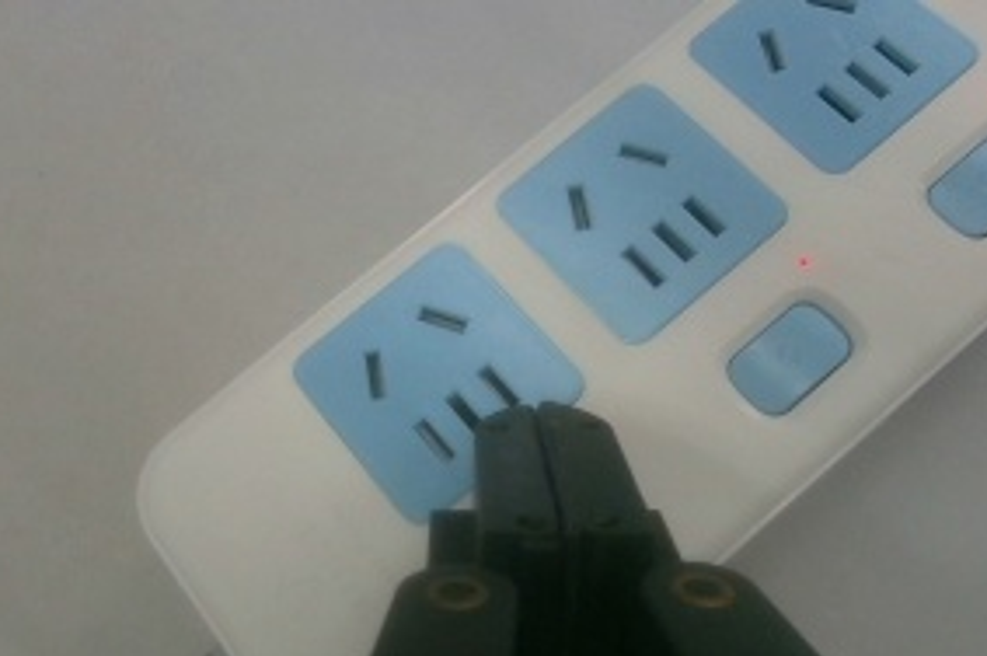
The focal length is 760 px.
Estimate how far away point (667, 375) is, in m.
0.113
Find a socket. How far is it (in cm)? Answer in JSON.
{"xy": [430, 375], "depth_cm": 11.6}
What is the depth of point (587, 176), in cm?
12.2
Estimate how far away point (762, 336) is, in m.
0.113
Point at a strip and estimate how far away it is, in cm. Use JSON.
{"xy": [256, 507], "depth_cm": 11.4}
